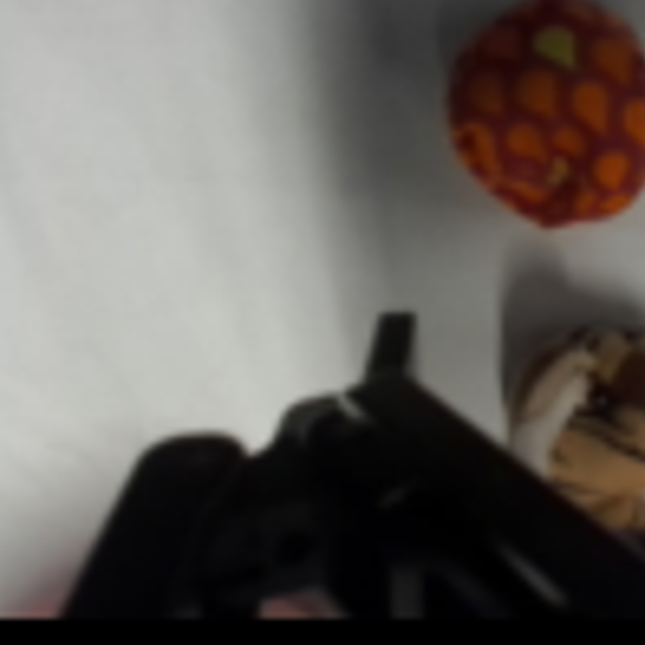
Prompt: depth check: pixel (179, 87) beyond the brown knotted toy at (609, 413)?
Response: yep

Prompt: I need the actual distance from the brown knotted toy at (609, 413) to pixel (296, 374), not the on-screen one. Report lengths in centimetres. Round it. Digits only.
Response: 11

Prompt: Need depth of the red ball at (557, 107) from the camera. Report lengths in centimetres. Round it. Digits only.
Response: 20

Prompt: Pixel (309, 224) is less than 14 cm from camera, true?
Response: nope

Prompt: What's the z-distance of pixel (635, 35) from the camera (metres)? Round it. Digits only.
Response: 0.23

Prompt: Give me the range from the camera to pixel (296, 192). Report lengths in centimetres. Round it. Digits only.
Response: 26

